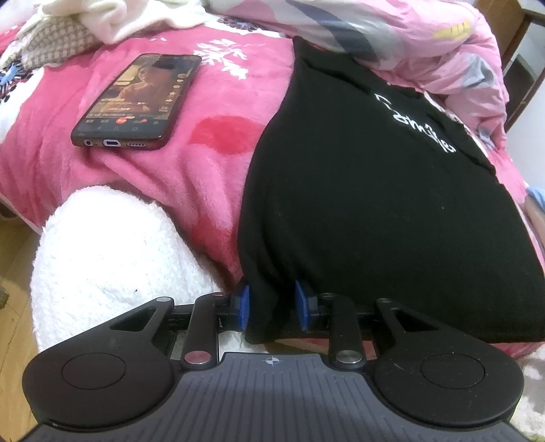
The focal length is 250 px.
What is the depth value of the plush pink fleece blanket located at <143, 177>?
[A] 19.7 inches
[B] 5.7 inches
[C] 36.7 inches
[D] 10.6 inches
B
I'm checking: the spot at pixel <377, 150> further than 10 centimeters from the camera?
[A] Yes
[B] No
A
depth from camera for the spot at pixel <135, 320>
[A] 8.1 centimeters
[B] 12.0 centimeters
A
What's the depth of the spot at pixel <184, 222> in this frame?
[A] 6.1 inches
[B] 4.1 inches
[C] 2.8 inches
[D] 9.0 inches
A
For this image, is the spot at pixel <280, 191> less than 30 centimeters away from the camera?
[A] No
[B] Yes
B
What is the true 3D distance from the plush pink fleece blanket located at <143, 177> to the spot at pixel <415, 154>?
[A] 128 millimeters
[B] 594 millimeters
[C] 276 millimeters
C
